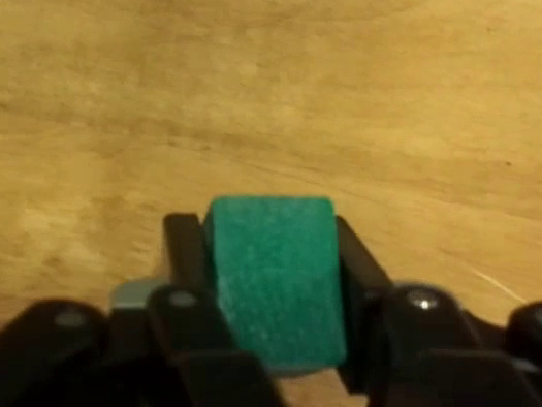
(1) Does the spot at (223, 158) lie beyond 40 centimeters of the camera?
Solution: Nope
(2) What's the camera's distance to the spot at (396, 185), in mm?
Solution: About 253 millimeters
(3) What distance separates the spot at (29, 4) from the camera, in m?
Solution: About 0.244 meters
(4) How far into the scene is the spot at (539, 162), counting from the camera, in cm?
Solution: About 26.6 centimeters
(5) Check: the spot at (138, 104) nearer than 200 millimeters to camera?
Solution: Nope
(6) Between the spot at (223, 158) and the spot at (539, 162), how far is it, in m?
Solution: About 0.103 meters
